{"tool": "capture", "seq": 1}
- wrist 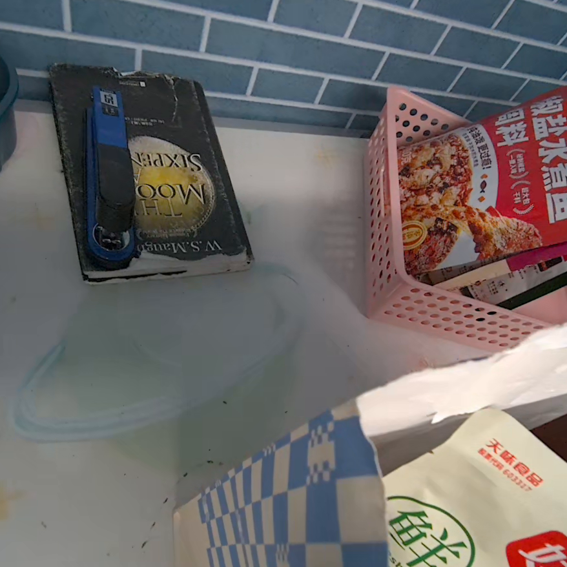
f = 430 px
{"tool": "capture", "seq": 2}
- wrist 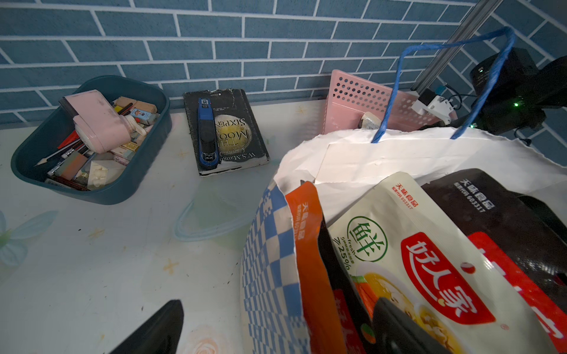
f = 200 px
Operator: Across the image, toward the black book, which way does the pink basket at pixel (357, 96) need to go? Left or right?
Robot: left
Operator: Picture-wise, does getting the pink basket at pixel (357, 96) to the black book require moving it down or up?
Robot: down
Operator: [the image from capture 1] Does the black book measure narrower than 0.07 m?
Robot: No
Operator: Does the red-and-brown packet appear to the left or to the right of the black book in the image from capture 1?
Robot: right
